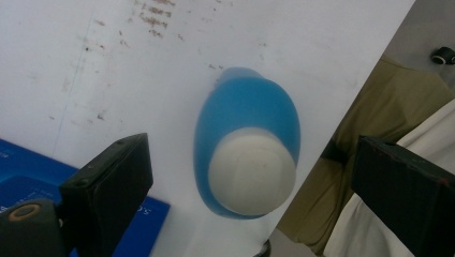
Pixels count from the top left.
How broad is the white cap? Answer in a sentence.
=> To fit around the white cap, the fingers should spread 3.1 cm.
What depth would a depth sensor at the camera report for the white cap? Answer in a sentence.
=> Seen from the camera, the white cap lies at a depth of 8.1 cm.
